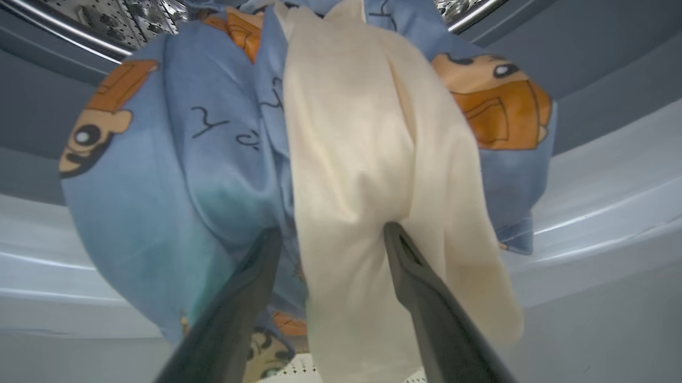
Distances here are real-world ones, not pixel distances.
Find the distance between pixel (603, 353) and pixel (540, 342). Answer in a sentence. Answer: The segment joining pixel (603, 353) and pixel (540, 342) has a length of 9.6 cm.
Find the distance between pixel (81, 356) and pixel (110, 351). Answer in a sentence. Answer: The segment joining pixel (81, 356) and pixel (110, 351) has a length of 3.4 cm.
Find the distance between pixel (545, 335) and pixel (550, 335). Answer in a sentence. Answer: The segment joining pixel (545, 335) and pixel (550, 335) has a length of 0.6 cm.
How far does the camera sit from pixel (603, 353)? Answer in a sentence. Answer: The camera is separated from pixel (603, 353) by 33.9 cm.
